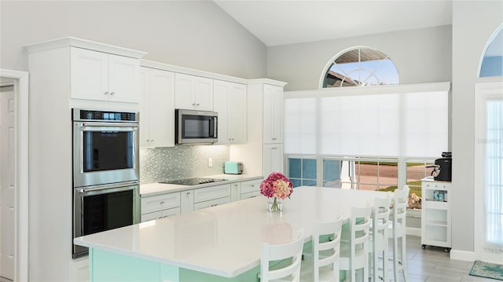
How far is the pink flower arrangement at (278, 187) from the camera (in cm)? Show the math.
Edges: (260, 185), (293, 185)
Physical size ≈ 27.4 cm
Apparent size = 293 - 260 = 33 px
Focal length ≈ 430 px
Depth = focal length × physical size / apparent size = 430 × 27.4 / 33 = 357.0 cm
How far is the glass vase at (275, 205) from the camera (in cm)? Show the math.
Edges: (267, 204), (282, 204)
Physical size ≈ 13.3 cm
Apparent size = 282 - 267 = 15 px
Depth = focal length × physical size / apparent size = 430 × 13.3 / 15 = 381.3 cm
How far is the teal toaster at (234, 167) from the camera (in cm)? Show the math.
Edges: (223, 167), (243, 167)
Physical size ≈ 31.4 cm
Apparent size = 243 - 223 = 20 px
Depth = focal length × physical size / apparent size = 430 × 31.4 / 20 = 675.1 cm
